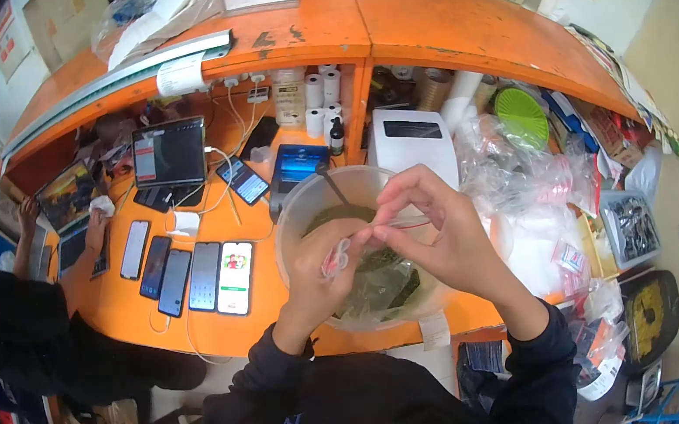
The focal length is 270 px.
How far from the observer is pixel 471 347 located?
980 millimetres

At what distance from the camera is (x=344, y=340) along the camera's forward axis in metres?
0.490

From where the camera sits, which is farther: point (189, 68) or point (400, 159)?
point (400, 159)

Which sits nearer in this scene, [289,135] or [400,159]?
[400,159]

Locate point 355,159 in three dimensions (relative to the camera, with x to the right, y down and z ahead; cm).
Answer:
(3.5, -11.9, 60.4)

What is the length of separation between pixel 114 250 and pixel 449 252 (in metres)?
0.838

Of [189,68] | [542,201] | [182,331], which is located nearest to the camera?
[189,68]

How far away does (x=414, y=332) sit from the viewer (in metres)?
0.505

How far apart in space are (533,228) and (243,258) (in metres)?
0.717

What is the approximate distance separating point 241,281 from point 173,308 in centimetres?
19.2

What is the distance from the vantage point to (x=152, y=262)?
561 mm

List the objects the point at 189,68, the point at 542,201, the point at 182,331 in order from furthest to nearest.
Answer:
the point at 542,201
the point at 182,331
the point at 189,68

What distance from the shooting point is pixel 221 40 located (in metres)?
0.304

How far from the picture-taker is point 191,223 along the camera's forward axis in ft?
2.002

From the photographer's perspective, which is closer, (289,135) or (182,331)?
(182,331)

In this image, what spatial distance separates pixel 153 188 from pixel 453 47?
2.618ft

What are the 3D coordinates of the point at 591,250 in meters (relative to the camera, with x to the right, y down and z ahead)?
(0.719, 0.107, 0.514)

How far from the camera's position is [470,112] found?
2.176 feet

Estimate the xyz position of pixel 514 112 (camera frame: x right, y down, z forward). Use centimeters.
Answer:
(58.7, -34.3, 72.8)

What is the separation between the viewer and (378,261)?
257 mm

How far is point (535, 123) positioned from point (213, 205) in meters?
1.061

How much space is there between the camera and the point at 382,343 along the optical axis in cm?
49.9

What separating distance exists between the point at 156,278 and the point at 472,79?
0.913 metres
